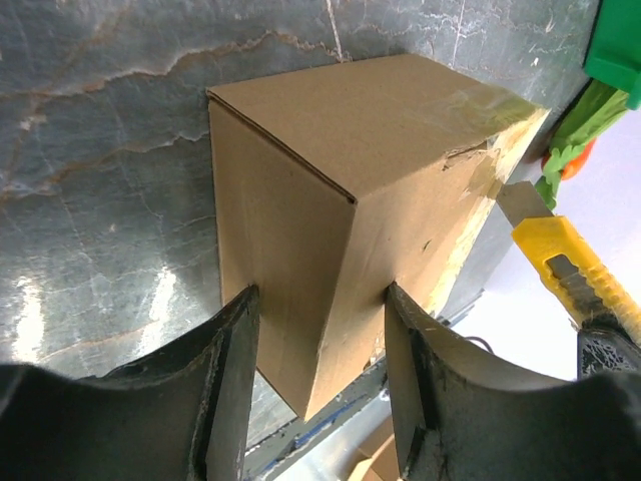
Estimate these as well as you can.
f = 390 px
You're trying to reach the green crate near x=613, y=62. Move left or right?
right
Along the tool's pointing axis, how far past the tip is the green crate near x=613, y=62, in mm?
258
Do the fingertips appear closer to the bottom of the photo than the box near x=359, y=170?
yes
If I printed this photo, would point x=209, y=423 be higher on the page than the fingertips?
no
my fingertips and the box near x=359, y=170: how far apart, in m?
0.070
